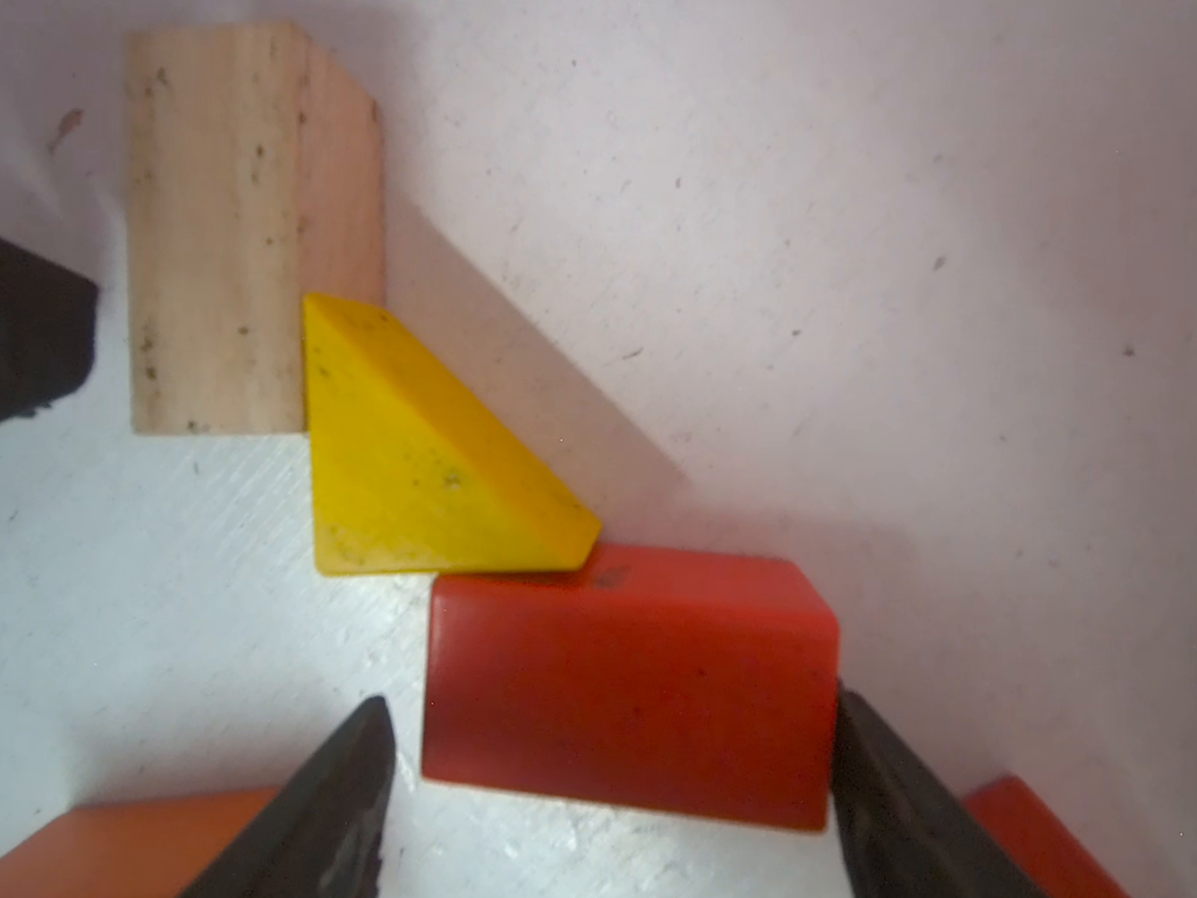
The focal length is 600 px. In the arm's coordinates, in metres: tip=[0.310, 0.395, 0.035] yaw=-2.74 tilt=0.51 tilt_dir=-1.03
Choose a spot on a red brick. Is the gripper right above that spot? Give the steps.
Red brick: at (632, 687)
Spot straight below the gripper: (623, 729)
Offset right in the image ~ 0.001 m
Offset up in the image ~ 0.009 m
Image right, in the arm's axes = (cos(yaw), sin(yaw)) = (cos(-2.74), sin(-2.74)) = (-0.920, -0.391)
Image up, in the arm's axes = (-sin(yaw), cos(yaw)) = (0.391, -0.920)
Move = offset right * image right + offset up * image up = 0.001 * (-0.920, -0.391) + 0.009 * (0.391, -0.920) = (0.003, -0.009) m
Target = tip + move = (0.310, 0.395) + (0.003, -0.009) = (0.313, 0.386) m
Length of the move = sqrt(0.003**2 + (-0.009)**2) = 0.009 m
Lined up (within 0.02 m)? 0.009 < 0.02, so yes
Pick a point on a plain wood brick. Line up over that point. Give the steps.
Plain wood brick: at (213, 232)
Spot straight below the gripper: (623, 729)
Offset right in the image ~ -0.063 m
Offset up in the image ~ 0.071 m
Image right, in the arm's axes = (cos(yaw), sin(yaw)) = (cos(-2.74), sin(-2.74)) = (-0.920, -0.391)
Image up, in the arm's axes = (-sin(yaw), cos(yaw)) = (0.391, -0.920)
Move = offset right * image right + offset up * image up = -0.063 * (-0.920, -0.391) + 0.071 * (0.391, -0.920) = (0.086, -0.041) m
Target = tip + move = (0.310, 0.395) + (0.086, -0.041) = (0.396, 0.354) m
Length of the move = sqrt(0.086**2 + (-0.041)**2) = 0.095 m
Already lined up (within 0.02 m)? 0.095 >= 0.02, so no
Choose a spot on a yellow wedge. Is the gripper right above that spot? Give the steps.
Yellow wedge: at (418, 463)
Spot straight below the gripper: (623, 729)
Offset right in the image ~ -0.031 m
Offset up in the image ~ 0.039 m
Image right, in the arm's axes = (cos(yaw), sin(yaw)) = (cos(-2.74), sin(-2.74)) = (-0.920, -0.391)
Image up, in the arm's axes = (-sin(yaw), cos(yaw)) = (0.391, -0.920)
Move = offset right * image right + offset up * image up = -0.031 * (-0.920, -0.391) + 0.039 * (0.391, -0.920) = (0.044, -0.024) m
Target = tip + move = (0.310, 0.395) + (0.044, -0.024) = (0.354, 0.371) m
Length of the move = sqrt(0.044**2 + (-0.024)**2) = 0.050 m
Lined up (within 0.02 m)? 0.050 >= 0.02, so no
